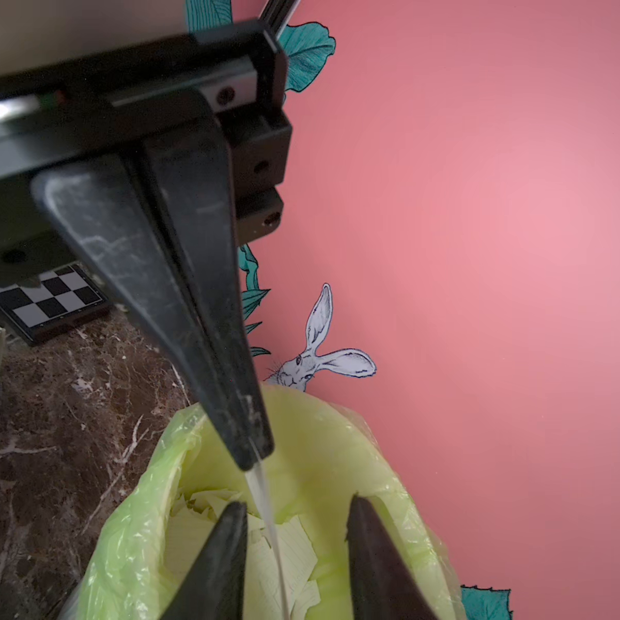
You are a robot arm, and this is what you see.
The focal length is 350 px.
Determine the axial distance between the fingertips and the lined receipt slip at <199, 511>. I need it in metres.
0.196
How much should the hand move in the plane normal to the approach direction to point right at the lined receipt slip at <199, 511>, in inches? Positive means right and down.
-4.2, 10.5
